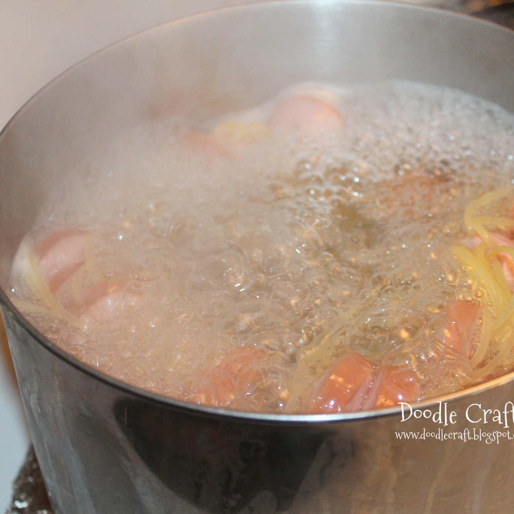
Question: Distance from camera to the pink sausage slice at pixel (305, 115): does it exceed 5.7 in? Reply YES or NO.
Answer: YES

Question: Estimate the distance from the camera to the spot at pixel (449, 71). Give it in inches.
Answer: 13.6

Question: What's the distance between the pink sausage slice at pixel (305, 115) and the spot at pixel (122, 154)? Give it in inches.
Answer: 2.8

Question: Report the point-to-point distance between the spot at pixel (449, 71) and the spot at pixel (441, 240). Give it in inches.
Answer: 2.9

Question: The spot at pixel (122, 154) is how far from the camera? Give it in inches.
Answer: 13.6

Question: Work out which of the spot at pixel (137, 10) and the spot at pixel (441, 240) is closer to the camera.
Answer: spot at pixel (441, 240)

